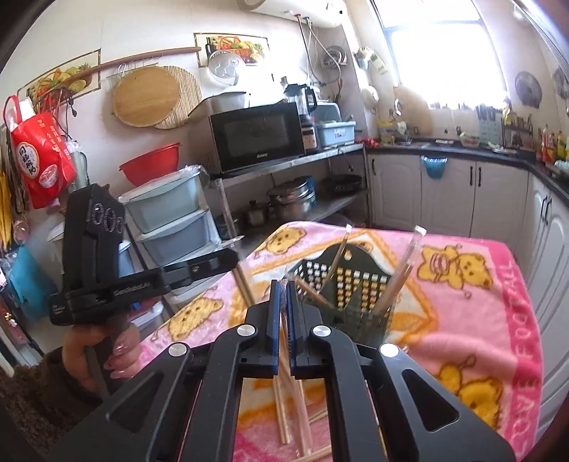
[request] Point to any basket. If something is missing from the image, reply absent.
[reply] (350, 284)
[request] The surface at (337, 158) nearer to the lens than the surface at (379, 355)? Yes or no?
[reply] no
